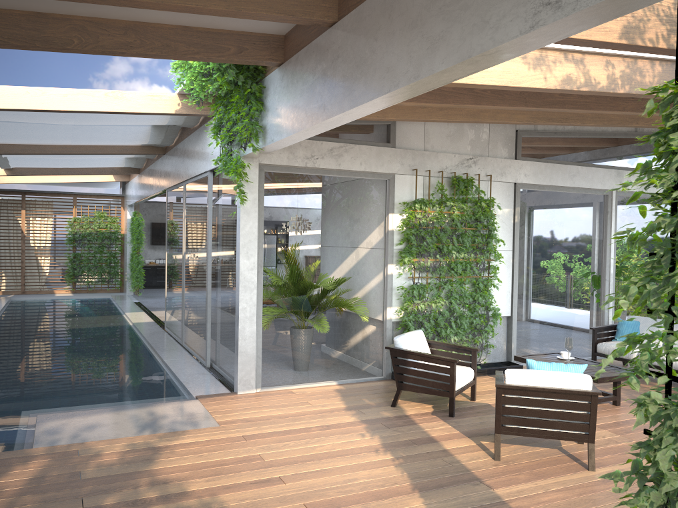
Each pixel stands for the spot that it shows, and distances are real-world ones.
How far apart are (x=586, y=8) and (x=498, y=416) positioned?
3.47 m

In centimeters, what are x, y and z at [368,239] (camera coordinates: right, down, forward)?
(37, -18, 749)

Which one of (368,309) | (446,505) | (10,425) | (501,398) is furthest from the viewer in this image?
(368,309)

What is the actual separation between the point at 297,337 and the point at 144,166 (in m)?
9.19

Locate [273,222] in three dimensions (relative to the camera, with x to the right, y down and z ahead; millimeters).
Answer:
(-764, -372, 6952)

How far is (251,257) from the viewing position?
6.79 m

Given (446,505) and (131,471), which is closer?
(446,505)

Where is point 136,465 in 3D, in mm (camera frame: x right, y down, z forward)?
(-1581, 1649, 4622)

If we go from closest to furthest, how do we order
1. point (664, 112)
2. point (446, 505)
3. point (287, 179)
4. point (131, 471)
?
point (664, 112) < point (446, 505) < point (131, 471) < point (287, 179)

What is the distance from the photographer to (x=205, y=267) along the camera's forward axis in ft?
27.4

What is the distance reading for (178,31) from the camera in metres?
5.07

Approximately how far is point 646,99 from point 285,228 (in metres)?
4.85

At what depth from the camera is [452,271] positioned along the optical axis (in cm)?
777

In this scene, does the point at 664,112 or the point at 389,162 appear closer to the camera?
the point at 664,112

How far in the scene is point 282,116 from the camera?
5.44m

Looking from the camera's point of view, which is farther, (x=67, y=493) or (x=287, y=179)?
(x=287, y=179)

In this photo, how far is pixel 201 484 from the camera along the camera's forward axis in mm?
4283

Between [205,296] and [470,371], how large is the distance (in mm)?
3876

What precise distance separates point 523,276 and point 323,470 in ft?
16.7

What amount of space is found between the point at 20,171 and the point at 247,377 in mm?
10591

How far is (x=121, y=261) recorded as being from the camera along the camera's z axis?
1896 cm

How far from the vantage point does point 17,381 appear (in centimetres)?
752

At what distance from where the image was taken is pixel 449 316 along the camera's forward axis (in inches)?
306
